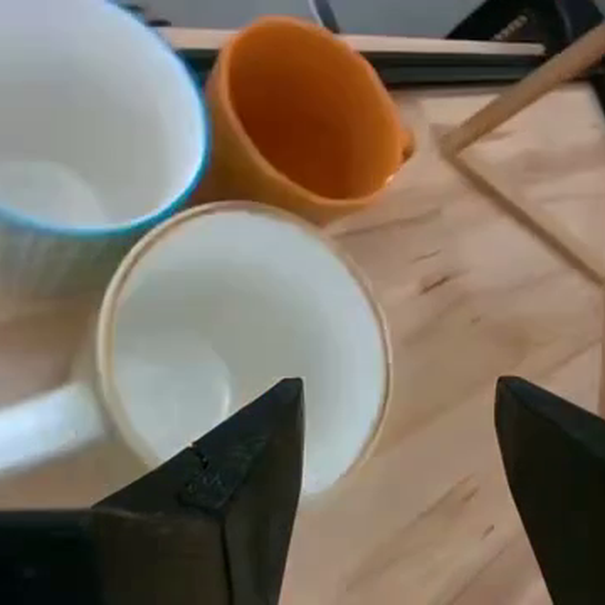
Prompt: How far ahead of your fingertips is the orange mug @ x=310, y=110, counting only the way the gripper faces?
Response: 18.5cm ahead.

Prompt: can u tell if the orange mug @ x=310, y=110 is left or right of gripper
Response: Left.

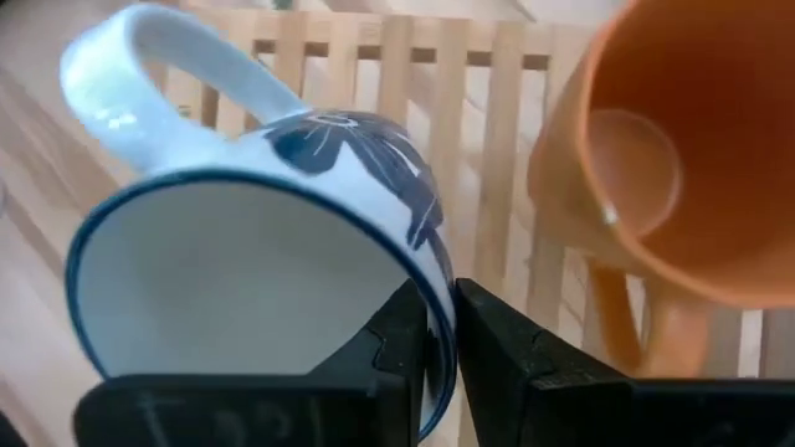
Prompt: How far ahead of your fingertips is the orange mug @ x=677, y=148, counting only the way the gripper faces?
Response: 8.7cm ahead.

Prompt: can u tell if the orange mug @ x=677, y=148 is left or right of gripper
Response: Right.

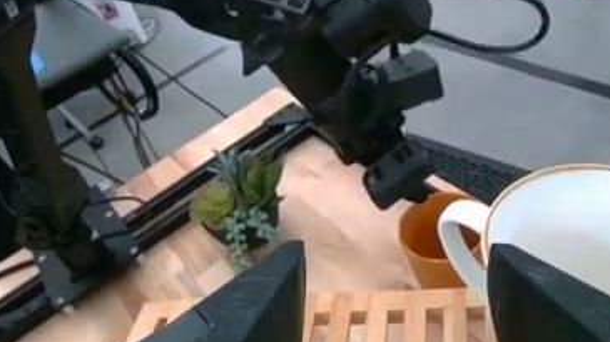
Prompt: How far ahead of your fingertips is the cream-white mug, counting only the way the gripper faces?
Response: 11.8cm ahead.

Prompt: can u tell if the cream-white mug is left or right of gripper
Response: Right.

